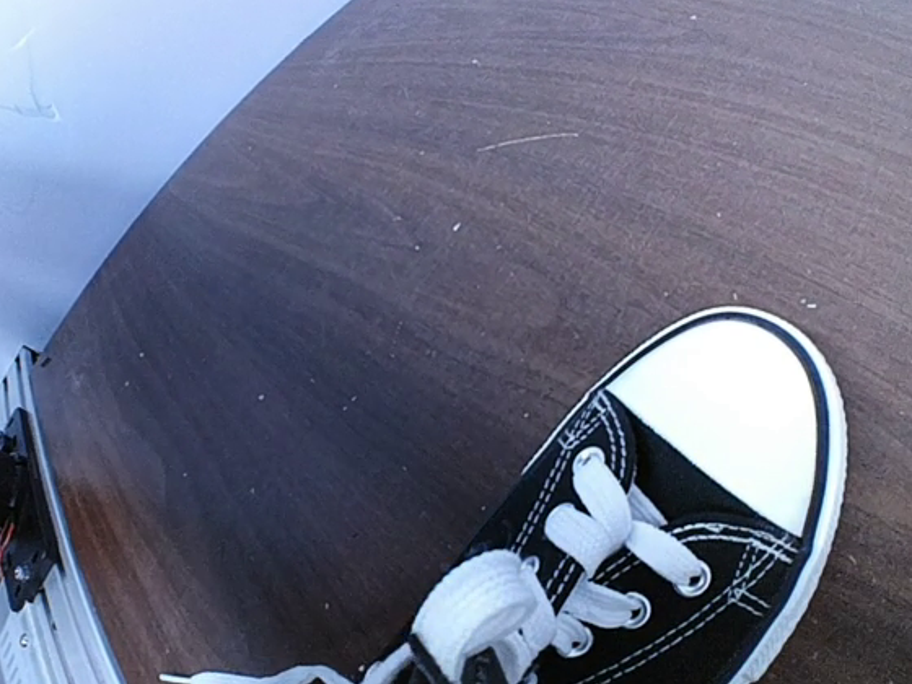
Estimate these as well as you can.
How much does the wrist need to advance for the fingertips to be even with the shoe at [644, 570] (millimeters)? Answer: about 30 mm
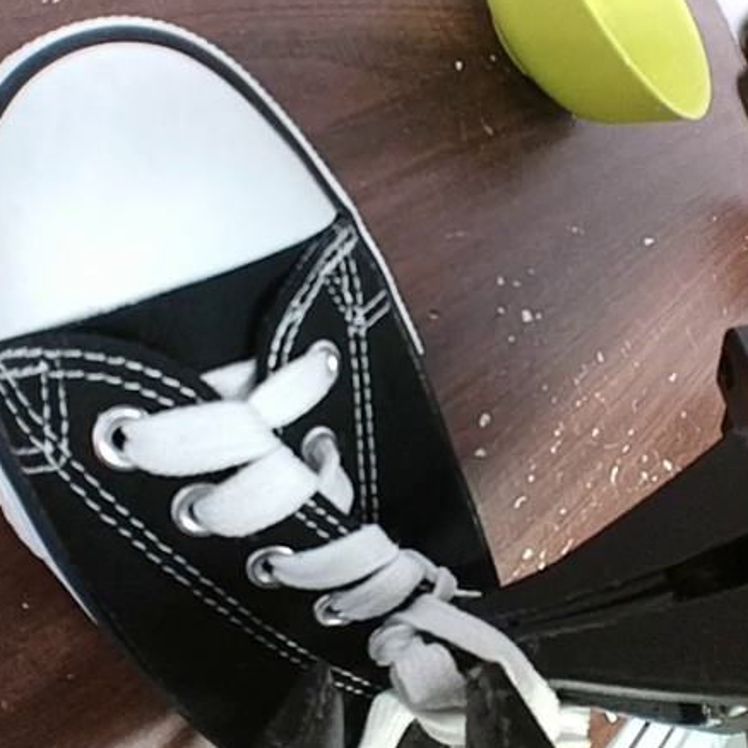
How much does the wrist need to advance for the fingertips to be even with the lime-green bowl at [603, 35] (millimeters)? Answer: about 114 mm
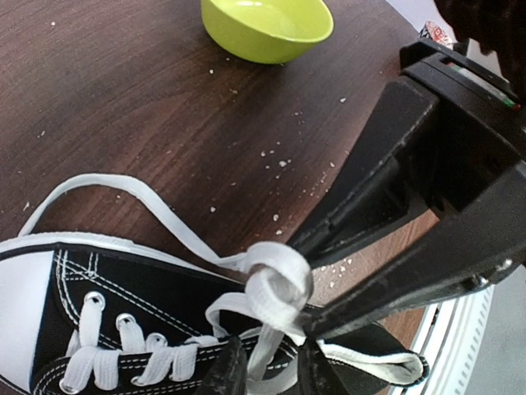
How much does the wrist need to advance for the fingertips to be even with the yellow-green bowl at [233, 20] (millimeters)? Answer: about 125 mm
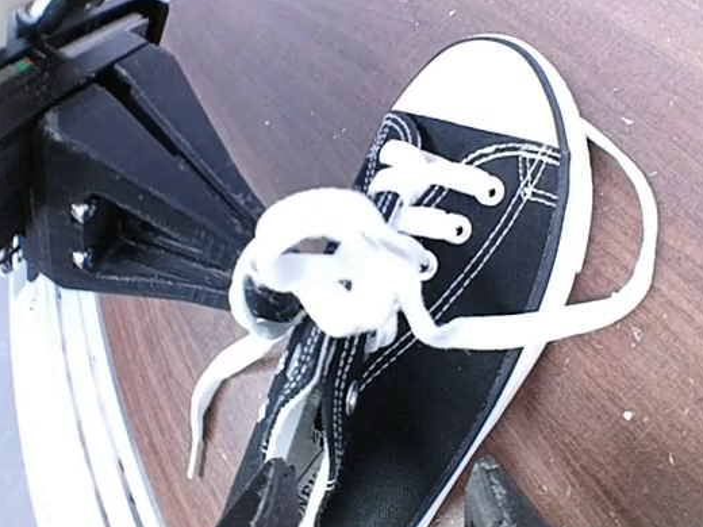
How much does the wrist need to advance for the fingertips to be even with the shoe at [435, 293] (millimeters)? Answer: about 62 mm
